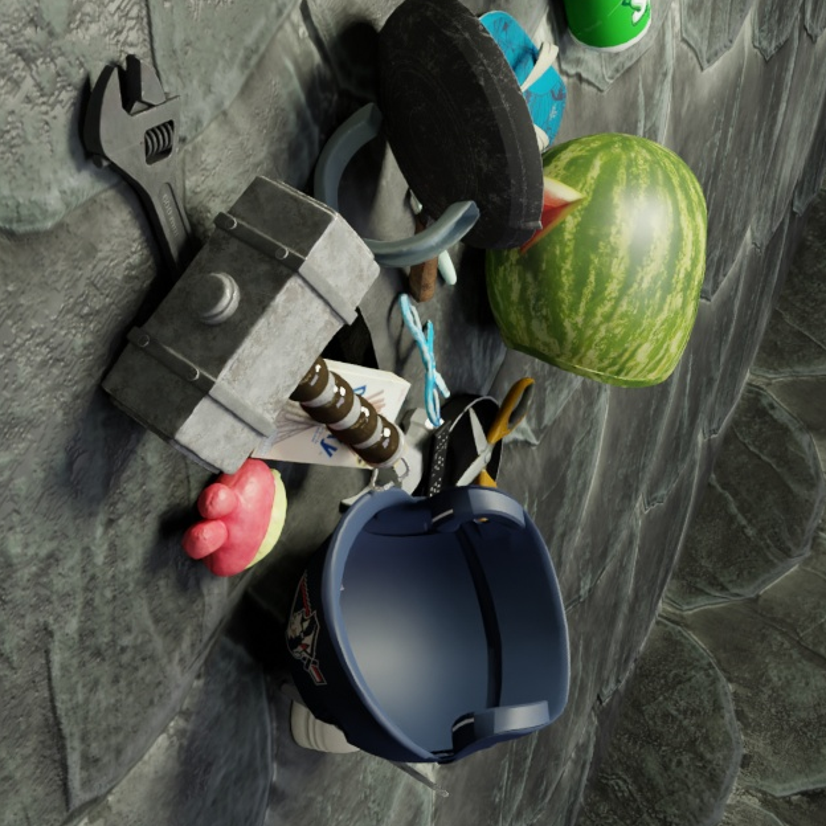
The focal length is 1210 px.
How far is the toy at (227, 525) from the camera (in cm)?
90.9
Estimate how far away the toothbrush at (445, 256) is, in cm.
112.7
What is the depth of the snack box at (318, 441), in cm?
96.2
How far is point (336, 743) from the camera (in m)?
1.085
